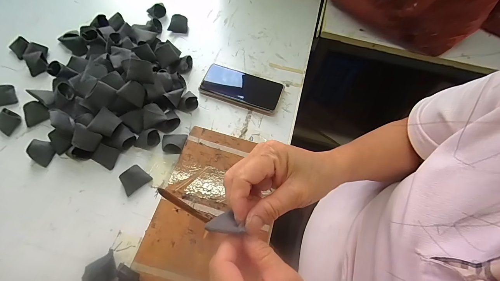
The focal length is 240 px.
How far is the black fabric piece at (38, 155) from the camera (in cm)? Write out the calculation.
Edges: (29, 144), (52, 158)
Actual size across the view ≈ 4.6 cm
Size in pixels = √((52 - 29)² + (158 - 144)²) = 27 px
Depth = focal length · actual size / size in pixels = 240 · 4.6 / 27 = 40.9 cm
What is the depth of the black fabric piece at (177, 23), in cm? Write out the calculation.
Edges: (167, 28), (188, 28)
Actual size across the view ≈ 4.8 cm
Size in pixels = 188 - 167 = 21 px
Depth = focal length · actual size / size in pixels = 240 · 4.8 / 21 = 54.9 cm
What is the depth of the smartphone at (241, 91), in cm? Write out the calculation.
Edges: (203, 77), (279, 100)
Actual size across the view ≈ 15.8 cm
Size in pixels = √((279 - 203)² + (100 - 77)²) = 79 px
Depth = focal length · actual size / size in pixels = 240 · 15.8 / 79 = 48.0 cm
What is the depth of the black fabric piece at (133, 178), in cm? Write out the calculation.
Edges: (126, 195), (151, 177)
Actual size across the view ≈ 5.1 cm
Size in pixels = √((151 - 126)² + (195 - 177)²) = 31 px
Depth = focal length · actual size / size in pixels = 240 · 5.1 / 31 = 39.5 cm
